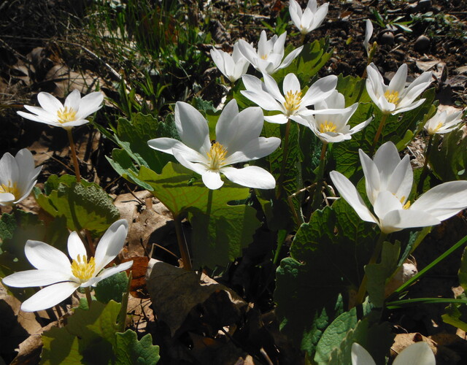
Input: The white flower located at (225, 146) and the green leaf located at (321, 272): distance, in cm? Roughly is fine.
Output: approximately 7 centimeters
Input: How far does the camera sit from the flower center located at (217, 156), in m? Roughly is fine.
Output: approximately 0.26 meters
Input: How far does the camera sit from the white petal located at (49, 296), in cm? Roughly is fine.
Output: approximately 23 centimeters
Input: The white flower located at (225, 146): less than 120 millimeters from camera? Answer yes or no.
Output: no
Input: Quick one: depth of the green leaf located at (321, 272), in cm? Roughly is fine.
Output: approximately 26 centimeters
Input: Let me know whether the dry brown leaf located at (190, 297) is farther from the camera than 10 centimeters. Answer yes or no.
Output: yes
